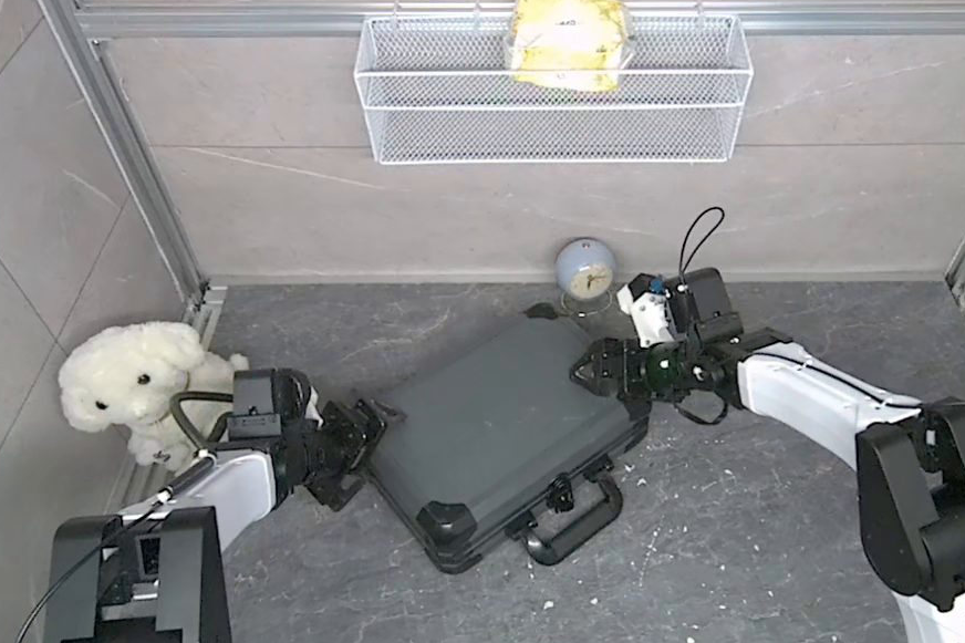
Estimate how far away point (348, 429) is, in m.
0.864
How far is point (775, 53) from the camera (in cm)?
99.1
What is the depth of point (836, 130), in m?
1.070
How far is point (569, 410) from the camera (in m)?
0.965
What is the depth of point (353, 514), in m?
0.986
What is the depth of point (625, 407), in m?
0.965
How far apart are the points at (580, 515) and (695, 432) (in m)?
0.200
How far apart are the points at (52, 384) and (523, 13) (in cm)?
66.2
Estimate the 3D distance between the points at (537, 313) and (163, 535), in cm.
61.0
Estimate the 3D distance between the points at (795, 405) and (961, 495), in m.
0.146
